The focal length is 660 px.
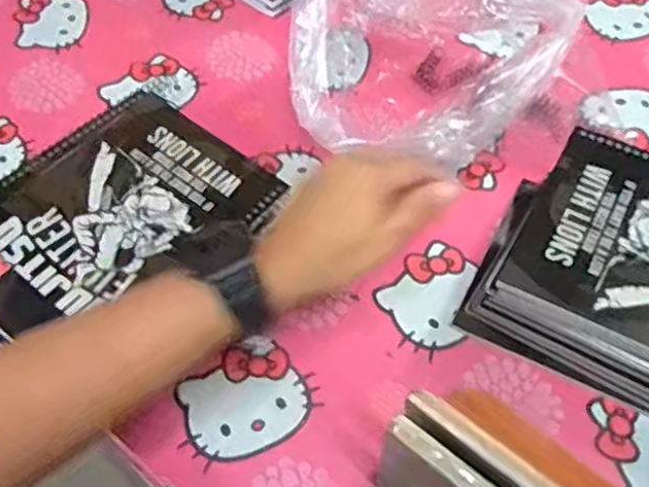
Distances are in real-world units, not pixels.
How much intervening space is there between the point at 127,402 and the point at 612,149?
35.2cm

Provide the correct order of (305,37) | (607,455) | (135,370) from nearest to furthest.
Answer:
(135,370) < (607,455) < (305,37)

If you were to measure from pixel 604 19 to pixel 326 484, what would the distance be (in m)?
0.51

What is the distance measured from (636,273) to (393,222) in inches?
6.32

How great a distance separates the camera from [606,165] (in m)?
0.44

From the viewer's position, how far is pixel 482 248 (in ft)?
1.61

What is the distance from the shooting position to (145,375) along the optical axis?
0.34 m

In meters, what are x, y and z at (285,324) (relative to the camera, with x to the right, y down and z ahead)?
(-0.027, 0.058, 0.467)

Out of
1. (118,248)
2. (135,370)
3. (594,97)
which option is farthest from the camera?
(594,97)

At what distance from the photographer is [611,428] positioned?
0.41m

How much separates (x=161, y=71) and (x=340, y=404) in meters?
0.35

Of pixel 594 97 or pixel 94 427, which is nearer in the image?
pixel 94 427

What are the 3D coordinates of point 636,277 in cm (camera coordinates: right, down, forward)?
(19.2, 2.1, 39.7)

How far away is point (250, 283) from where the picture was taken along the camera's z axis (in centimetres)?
34.8

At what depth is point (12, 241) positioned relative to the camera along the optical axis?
0.45m

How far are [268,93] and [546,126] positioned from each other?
24.6 cm

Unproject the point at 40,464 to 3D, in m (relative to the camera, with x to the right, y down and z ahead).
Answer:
(-0.143, 0.112, 0.338)

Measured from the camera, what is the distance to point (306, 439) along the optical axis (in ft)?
1.38

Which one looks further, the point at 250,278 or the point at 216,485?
the point at 216,485

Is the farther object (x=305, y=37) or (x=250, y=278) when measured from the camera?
(x=305, y=37)

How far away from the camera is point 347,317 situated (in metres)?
0.47

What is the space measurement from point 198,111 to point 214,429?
0.940ft

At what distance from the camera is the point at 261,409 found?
43.3cm
